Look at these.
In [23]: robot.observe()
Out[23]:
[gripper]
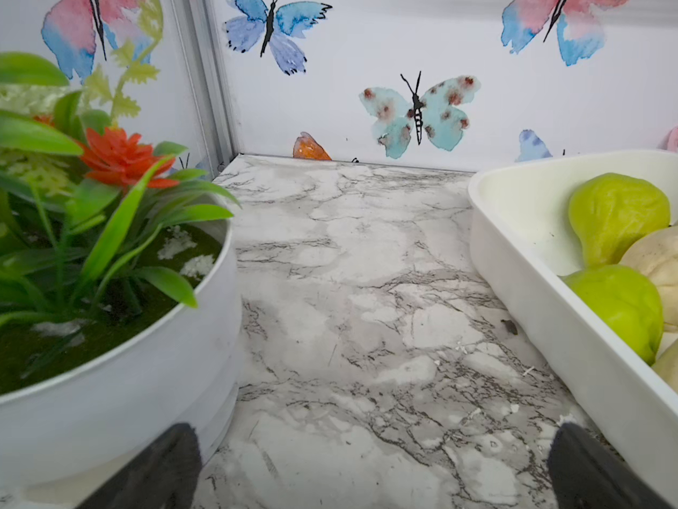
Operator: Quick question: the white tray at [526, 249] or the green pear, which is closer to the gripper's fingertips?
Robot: white tray
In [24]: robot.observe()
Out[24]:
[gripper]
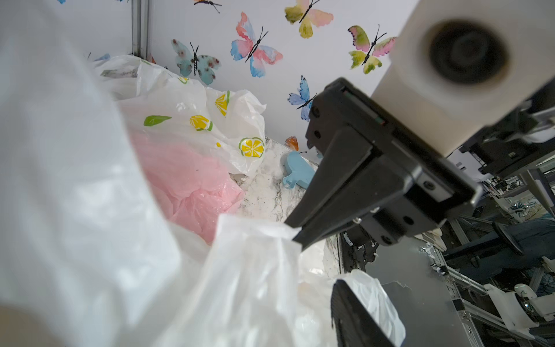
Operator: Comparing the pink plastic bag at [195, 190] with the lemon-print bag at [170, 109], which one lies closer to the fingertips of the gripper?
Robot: pink plastic bag
